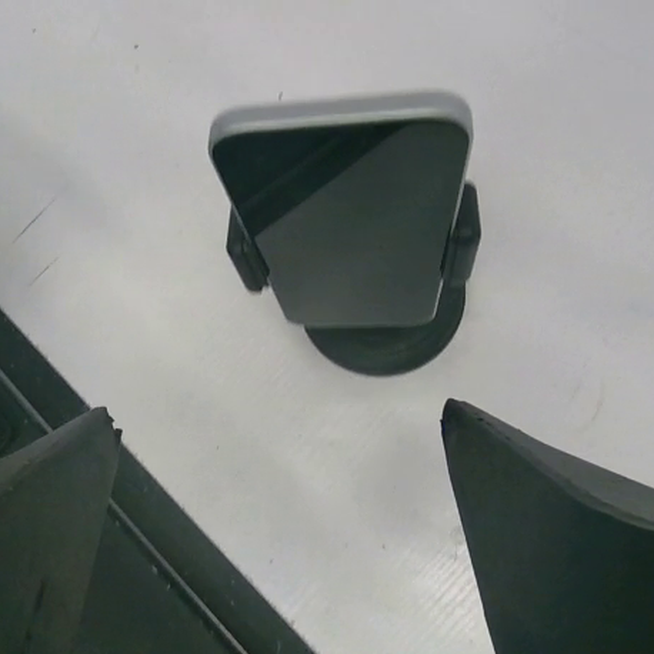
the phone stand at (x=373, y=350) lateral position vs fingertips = right: 6cm
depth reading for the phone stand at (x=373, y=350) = 37cm
